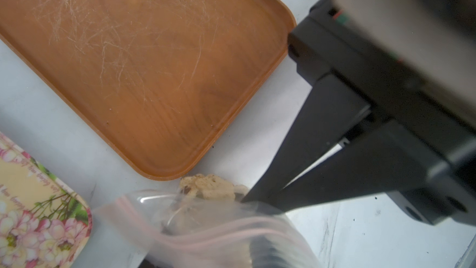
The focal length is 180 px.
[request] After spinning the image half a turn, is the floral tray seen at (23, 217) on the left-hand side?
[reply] no
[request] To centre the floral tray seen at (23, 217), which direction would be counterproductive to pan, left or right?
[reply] right
